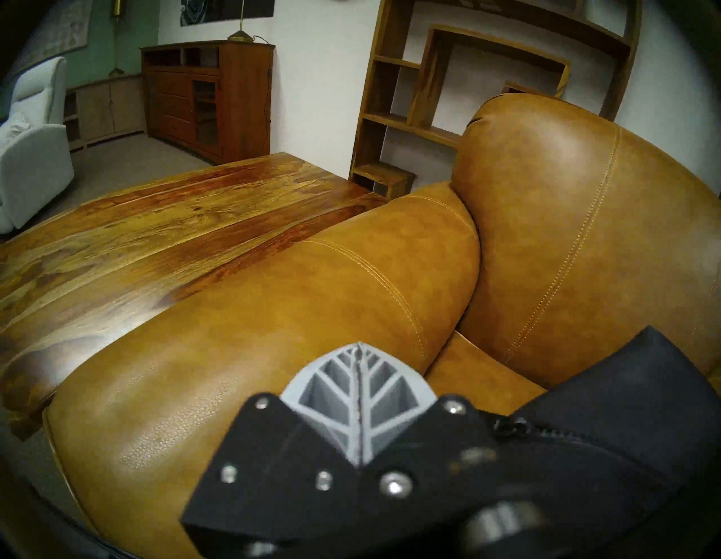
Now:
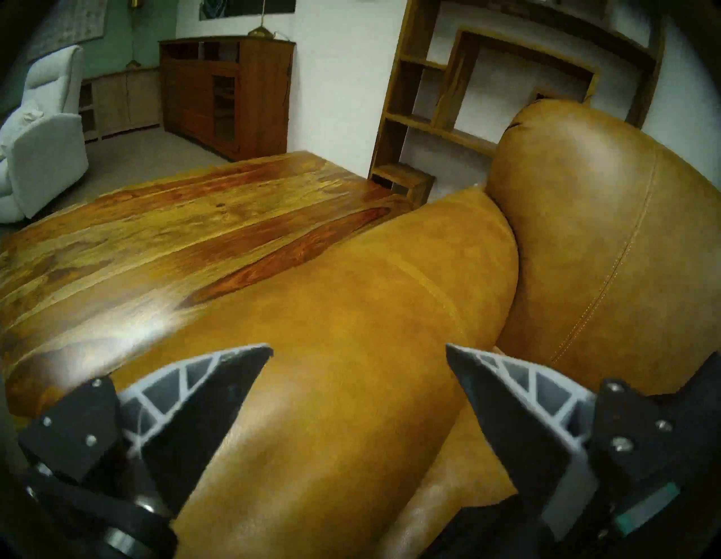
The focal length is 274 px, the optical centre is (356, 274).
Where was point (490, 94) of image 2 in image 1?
[465, 91]
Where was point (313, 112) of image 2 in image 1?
[294, 114]
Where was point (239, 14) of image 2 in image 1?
[219, 19]
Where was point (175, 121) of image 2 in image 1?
[158, 127]
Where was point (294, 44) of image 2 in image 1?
[273, 47]
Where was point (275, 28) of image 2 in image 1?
[254, 32]
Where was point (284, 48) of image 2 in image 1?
[264, 51]
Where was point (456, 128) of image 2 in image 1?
[434, 125]
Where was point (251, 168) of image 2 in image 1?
[228, 172]
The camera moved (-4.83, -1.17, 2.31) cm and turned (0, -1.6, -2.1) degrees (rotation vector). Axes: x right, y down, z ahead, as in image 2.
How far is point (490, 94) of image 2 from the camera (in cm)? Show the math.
Same point in image 1: (465, 91)
Lens distortion: too large to triangulate
Depth ≈ 127.5 cm
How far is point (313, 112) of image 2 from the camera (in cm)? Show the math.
Same point in image 1: (294, 114)
Lens distortion: small
Corrected for the turn = (294, 114) rotated by (0, 1.6, 2.1) degrees = (308, 113)
Disparity in x = 308 - 313 = -5 px, too small to triangulate
Depth ≈ 197.7 cm
